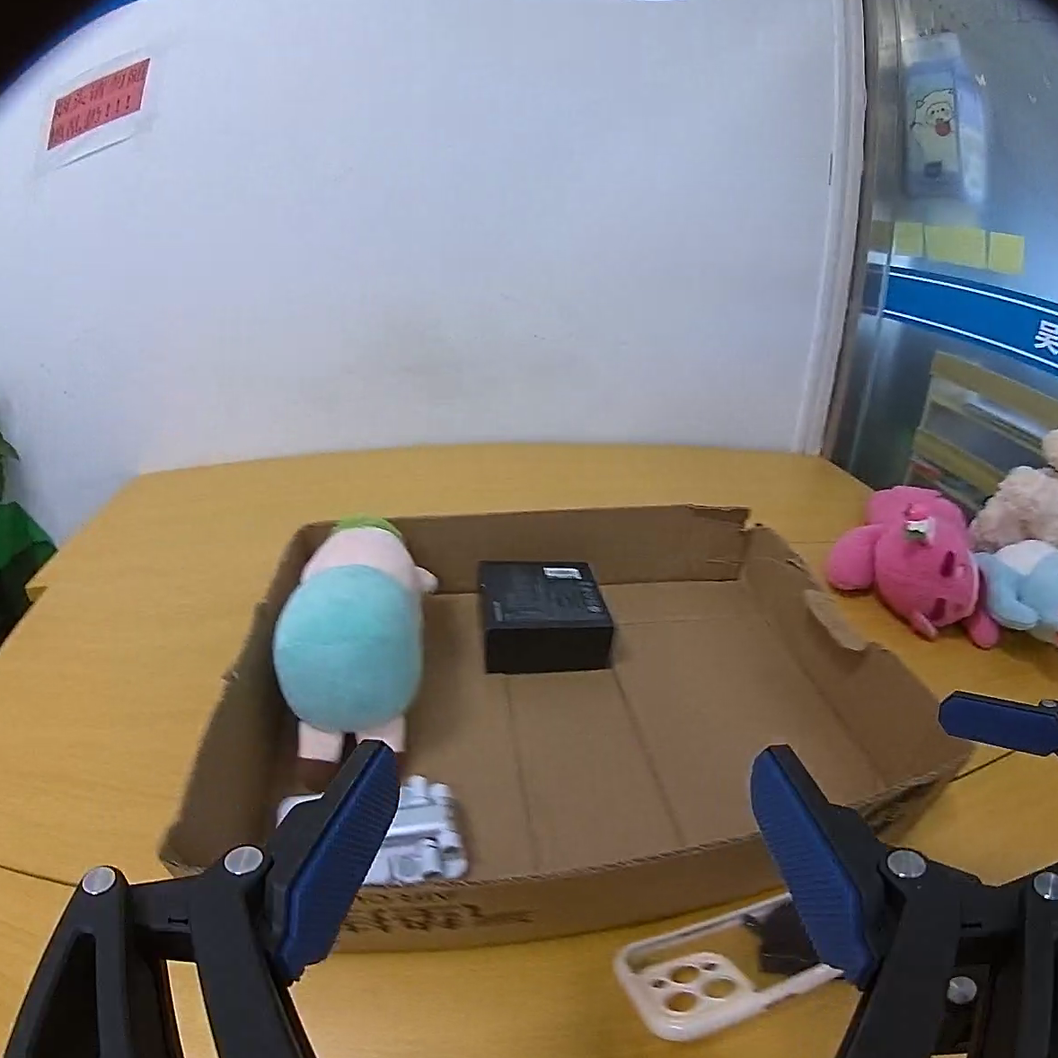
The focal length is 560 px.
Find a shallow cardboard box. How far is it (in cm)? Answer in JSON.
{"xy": [866, 684], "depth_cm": 36.0}
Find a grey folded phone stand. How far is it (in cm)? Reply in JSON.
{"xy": [427, 837], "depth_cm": 26.2}
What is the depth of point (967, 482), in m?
0.739
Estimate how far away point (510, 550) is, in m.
0.489
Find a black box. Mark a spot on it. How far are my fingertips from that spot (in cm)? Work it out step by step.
Where the fingertips would meet: at (568, 740), depth ≈ 13.1 cm
Black box: at (544, 614), depth ≈ 40.3 cm
Ahead = object depth − fingertip depth = 40.3 − 13.1 = 27.2 cm
Right of the fingertips ≈ -1.8 cm
Down from the fingertips ≈ -2.1 cm
Distance = √(ahead² + right² + down²) = √(27.2² + (-1.8)² + (-2.1)²) = 27.3 cm
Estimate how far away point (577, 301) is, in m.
0.818
